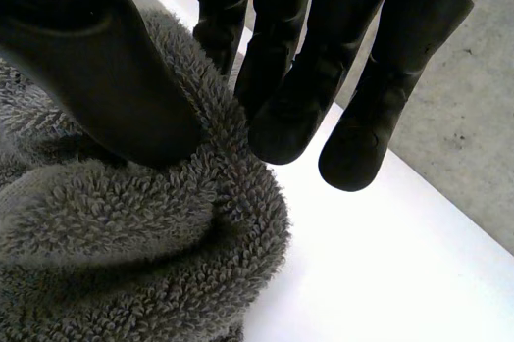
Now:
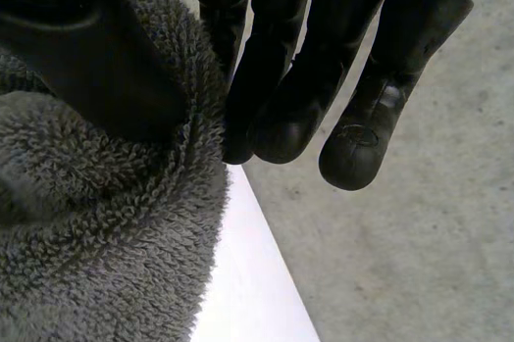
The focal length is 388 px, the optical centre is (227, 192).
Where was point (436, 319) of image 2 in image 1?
out of view
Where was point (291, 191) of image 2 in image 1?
[455, 139]
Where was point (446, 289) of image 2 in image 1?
out of view
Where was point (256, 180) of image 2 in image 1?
[401, 146]
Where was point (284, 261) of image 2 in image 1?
[481, 227]
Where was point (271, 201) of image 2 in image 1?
[431, 162]
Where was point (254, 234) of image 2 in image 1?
[433, 206]
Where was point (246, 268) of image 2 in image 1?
[447, 248]
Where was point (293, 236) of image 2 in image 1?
[481, 193]
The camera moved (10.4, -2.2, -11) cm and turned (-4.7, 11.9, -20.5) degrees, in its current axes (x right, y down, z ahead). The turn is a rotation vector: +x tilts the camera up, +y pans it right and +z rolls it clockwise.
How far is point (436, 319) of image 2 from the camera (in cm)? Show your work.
Same point in image 1: out of view, so can't triangulate
Depth ≈ 61.4 cm
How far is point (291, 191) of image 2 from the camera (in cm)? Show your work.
Same point in image 1: (455, 139)
Lens distortion: small
Without the rotation = (455, 139) rotated by (4.7, -11.9, 20.5) degrees = (368, 176)
Parallax in x = 368 − 291 = 77 px
Pixels from centre = 368 − 227 = 141 px
Depth = (focal length × move right − pixels from centre × move ahead) ÷ parallax = (388 × 10.4 − 141 × (-11)) ÷ 77 = (4035.2 − (-1551)) ÷ 77 = 5586.2 ÷ 77 = 72.5 cm
